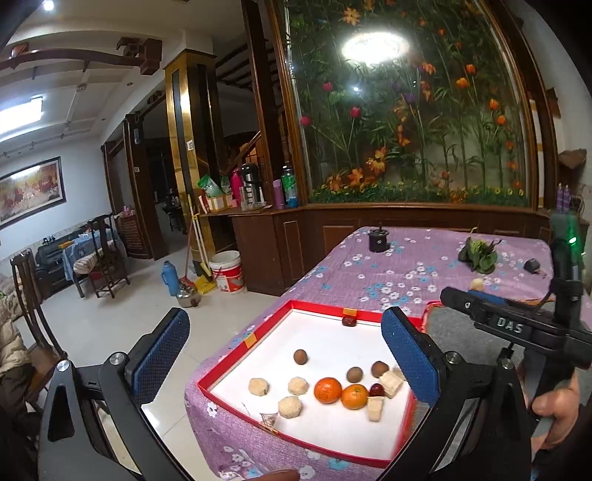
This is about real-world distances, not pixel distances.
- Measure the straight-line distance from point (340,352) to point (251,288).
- 1.810m
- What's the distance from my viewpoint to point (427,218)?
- 1.289m
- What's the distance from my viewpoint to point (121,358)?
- 0.062m
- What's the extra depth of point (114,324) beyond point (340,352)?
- 1.342m
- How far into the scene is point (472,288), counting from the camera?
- 0.366m
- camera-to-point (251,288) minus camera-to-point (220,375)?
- 1.784m
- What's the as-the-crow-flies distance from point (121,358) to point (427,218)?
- 1.598m
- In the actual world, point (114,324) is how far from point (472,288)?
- 2.540m
